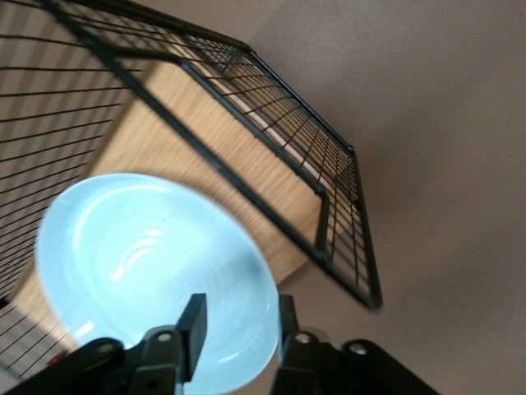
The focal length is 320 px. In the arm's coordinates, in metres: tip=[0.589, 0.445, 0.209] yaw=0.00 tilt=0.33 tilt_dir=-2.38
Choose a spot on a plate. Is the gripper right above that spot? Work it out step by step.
Plate: at (130, 243)
Where the gripper would land: (256, 286)
Offset right in the image ≈ -0.083 m
Offset up in the image ≈ 0.018 m
Image right, in the arm's axes = (cos(yaw), sin(yaw)) = (cos(0.00), sin(0.00)) = (1.000, 0.000)
Image up, in the arm's axes = (-sin(yaw), cos(yaw)) = (0.000, 1.000)
Move = offset right × image right + offset up × image up = -0.083 × (1.000, 0.000) + 0.018 × (0.000, 1.000) = (-0.083, 0.018) m
Target = tip + move = (0.589, 0.445) + (-0.083, 0.018) = (0.506, 0.463) m
Distance to move = √((-0.083)² + 0.018²) = 0.085 m
Lined up (within 0.02 m)? 0.085 ≥ 0.02, so no
